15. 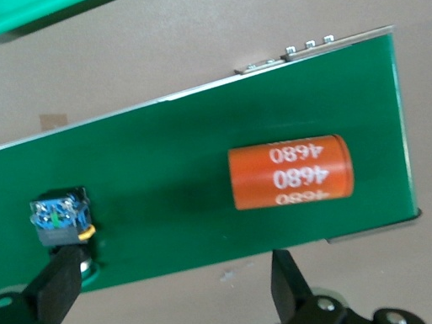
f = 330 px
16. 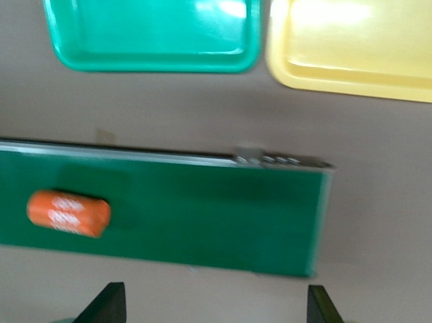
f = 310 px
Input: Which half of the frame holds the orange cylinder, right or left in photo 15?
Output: right
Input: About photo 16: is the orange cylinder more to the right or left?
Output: left
